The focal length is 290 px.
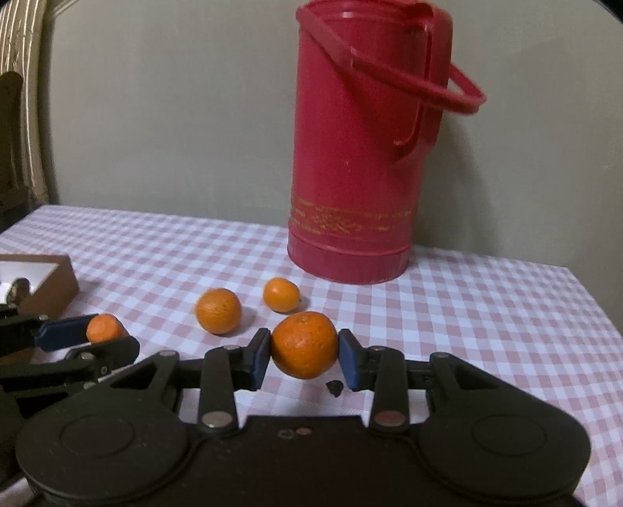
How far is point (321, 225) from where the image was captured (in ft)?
0.962

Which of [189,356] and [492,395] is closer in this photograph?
[492,395]

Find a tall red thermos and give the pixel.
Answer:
(359, 155)

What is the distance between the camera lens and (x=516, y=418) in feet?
0.153

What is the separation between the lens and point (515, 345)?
0.726 feet

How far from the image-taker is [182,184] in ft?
1.552

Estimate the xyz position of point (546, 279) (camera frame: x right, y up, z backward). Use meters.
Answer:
(0.354, -0.034, -0.336)

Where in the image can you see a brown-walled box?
(48,282)

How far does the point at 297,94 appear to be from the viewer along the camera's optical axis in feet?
0.903

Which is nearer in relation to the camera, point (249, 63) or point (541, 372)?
point (541, 372)

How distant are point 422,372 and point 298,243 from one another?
24.6 centimetres

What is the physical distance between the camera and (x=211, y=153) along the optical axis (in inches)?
17.28

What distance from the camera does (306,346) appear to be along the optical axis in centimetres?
12.4

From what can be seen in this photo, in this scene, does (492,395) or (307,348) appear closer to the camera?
(492,395)

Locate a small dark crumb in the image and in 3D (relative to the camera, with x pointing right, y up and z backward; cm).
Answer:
(335, 387), at (1.7, -9.3, -18.8)

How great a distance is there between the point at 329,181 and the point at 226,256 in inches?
6.13

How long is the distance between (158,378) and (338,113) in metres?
0.241

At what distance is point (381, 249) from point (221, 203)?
0.980 feet

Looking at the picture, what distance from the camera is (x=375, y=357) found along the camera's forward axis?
0.321 ft

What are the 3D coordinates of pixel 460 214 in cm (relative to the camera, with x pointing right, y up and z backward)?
(22.4, 6.0, -39.9)
